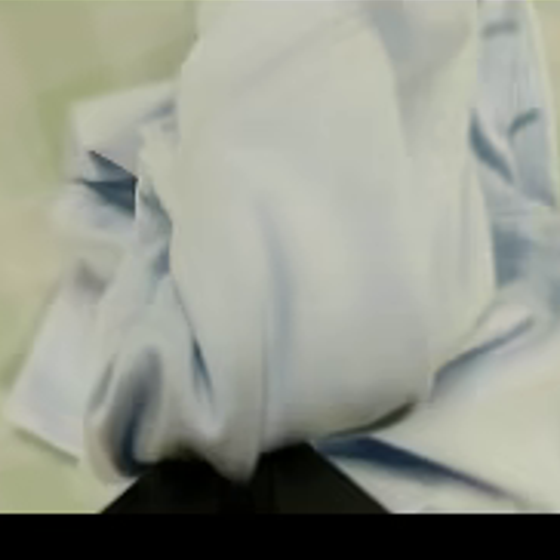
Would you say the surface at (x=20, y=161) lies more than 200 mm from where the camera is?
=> Yes.
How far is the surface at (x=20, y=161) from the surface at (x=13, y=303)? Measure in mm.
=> 69 mm.
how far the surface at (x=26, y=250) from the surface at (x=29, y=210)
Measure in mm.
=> 19 mm.
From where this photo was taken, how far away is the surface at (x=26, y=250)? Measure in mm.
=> 334 mm.
